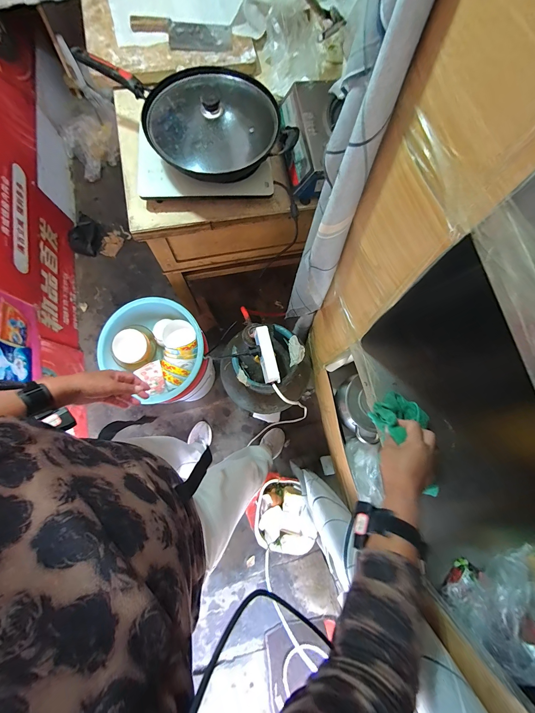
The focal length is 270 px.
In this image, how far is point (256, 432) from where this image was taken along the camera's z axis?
134.8 centimetres

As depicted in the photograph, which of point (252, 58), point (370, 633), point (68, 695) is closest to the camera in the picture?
point (68, 695)

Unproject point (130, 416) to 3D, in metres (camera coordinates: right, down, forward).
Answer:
(-0.686, 0.303, 1.371)

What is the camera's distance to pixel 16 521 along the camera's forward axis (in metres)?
0.184

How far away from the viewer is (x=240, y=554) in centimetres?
124.0

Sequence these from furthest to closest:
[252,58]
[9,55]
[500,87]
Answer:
[9,55] → [252,58] → [500,87]

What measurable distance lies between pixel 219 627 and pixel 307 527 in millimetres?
674

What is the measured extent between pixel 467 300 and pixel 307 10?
97.9 centimetres

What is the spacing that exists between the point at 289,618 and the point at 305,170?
169.0 cm

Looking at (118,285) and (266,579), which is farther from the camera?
(118,285)

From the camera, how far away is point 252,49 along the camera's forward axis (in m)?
0.843

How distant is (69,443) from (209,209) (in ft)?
2.273

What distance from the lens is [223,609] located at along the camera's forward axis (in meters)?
1.200

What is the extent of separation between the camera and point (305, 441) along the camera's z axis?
133.9 centimetres

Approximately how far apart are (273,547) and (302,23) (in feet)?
5.499

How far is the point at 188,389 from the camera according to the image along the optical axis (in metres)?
1.009

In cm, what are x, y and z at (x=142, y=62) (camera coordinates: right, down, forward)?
(-36.4, -86.2, 79.8)

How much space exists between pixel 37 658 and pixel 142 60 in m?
1.237

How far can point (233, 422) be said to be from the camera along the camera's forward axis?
136.7 centimetres

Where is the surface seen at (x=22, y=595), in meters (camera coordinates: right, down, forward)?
(-0.141, 0.137, 0.157)

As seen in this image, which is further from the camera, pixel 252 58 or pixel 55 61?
pixel 55 61

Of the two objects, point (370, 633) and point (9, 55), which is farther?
point (9, 55)

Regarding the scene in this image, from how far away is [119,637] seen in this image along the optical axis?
16.7cm
